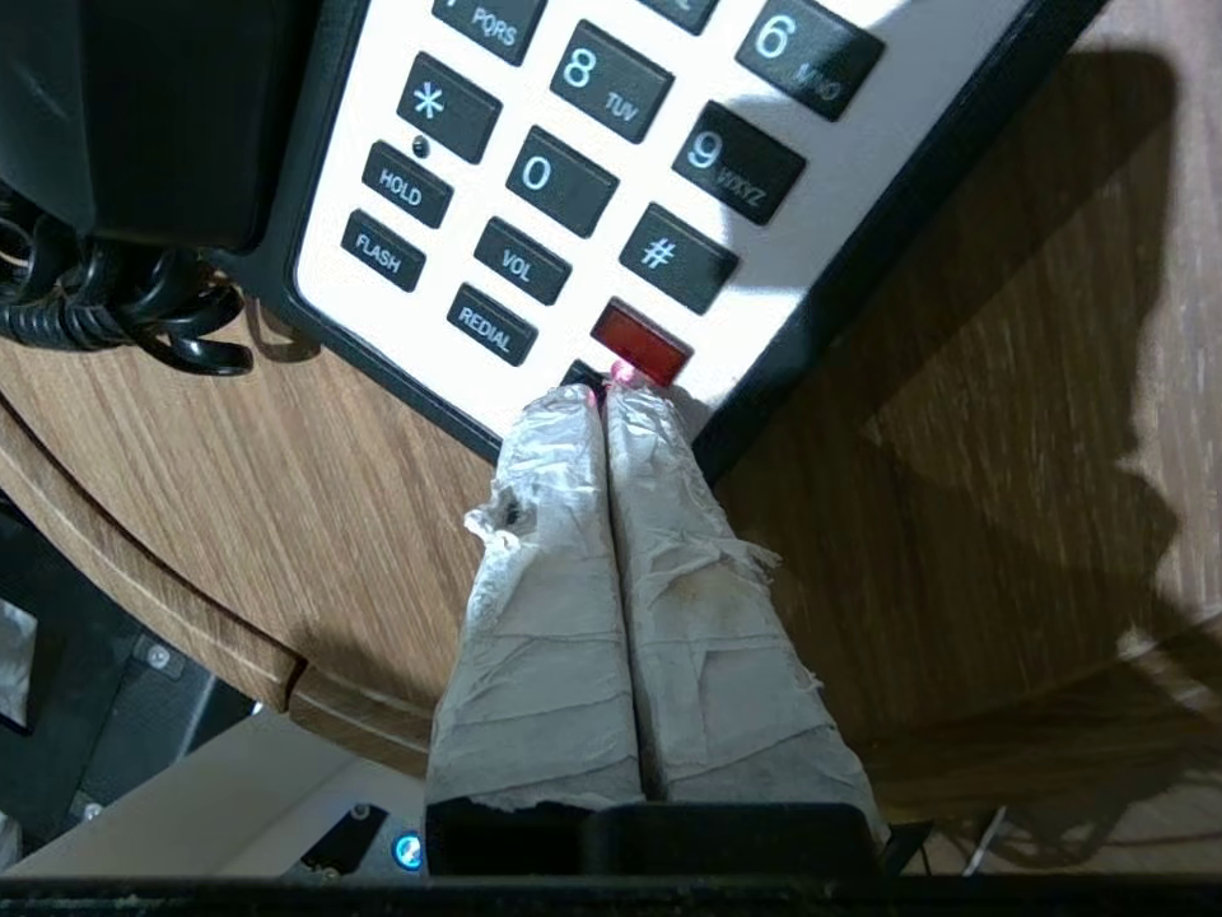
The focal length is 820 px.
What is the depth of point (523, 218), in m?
0.122
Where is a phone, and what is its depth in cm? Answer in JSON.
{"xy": [539, 192], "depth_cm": 11.8}
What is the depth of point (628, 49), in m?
0.103
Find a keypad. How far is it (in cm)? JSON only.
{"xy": [611, 84], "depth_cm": 10.6}
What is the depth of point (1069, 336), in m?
0.134
